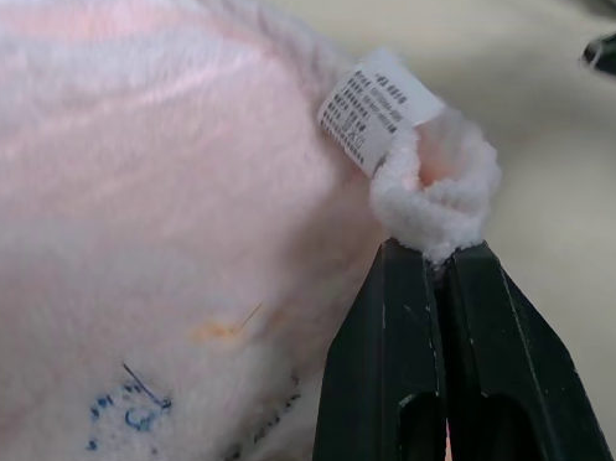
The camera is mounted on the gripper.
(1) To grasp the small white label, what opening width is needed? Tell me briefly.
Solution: I'd put it at 2.3 cm.
